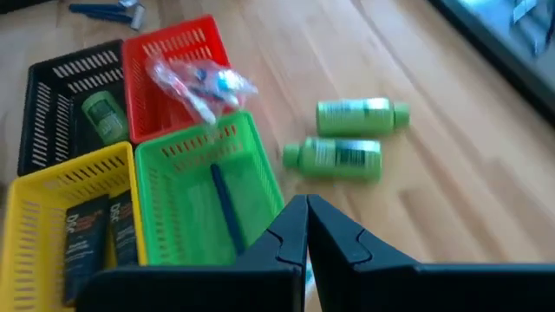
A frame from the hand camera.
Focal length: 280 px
**Question:** From the camera's view, to reach the green bottle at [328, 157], which way must the green basket at [187, 238] travel horizontally?
**Answer:** Right

**Question:** The green basket at [187, 238]: which way does the cap at [291, 150] have to move to get there, right or left?
**Answer:** Left

**Question:** Taking the black basket at [83, 73] as the reference point, is the cap at [291, 150] to the right or to the left in the picture?
**Answer:** Right

